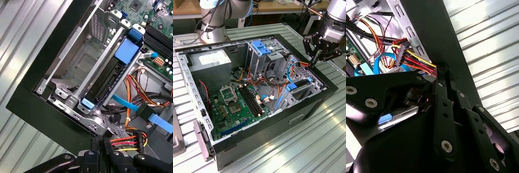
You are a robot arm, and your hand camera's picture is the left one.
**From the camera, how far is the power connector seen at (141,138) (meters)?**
0.162

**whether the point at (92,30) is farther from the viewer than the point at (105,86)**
Yes.

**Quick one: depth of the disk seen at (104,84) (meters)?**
0.186

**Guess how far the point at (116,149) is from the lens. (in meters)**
0.161

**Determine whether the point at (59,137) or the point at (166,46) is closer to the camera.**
point at (59,137)

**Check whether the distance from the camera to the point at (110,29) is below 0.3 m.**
Yes.

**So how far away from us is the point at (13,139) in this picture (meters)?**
0.363

